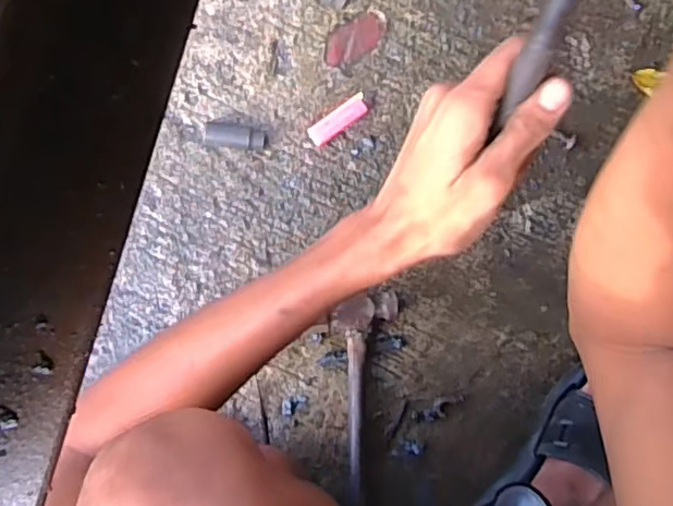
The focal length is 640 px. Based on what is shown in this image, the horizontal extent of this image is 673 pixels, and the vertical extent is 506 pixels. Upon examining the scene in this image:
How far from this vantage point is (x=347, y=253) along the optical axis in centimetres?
36.1

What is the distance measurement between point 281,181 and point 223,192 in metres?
0.065

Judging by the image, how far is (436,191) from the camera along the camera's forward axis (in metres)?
0.334

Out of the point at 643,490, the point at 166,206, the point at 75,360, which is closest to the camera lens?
the point at 75,360

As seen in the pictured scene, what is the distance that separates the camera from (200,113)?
2.290 feet

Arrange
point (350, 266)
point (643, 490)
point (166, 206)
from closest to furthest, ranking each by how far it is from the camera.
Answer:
point (643, 490) → point (350, 266) → point (166, 206)

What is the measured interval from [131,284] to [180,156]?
150 millimetres

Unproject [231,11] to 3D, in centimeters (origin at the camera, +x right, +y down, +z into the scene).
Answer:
(-11.5, -26.4, 69.5)

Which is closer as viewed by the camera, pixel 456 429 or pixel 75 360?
pixel 75 360

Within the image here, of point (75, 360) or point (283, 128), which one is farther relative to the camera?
point (283, 128)

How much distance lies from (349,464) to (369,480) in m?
0.031

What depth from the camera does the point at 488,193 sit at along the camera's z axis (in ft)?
1.062

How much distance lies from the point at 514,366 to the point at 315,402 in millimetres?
231

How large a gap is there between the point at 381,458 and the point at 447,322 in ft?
0.555

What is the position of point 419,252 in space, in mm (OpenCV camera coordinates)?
(46, 0, 351)

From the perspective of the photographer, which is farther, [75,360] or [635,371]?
[635,371]

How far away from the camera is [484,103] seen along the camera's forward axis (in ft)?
1.046

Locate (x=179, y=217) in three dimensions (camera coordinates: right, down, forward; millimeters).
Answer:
(-173, -39, 700)

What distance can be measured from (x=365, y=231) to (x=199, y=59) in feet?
1.389

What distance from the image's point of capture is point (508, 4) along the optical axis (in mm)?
714

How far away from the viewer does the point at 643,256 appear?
28.7 cm

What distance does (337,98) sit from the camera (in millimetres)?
703

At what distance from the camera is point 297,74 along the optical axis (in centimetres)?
70.2
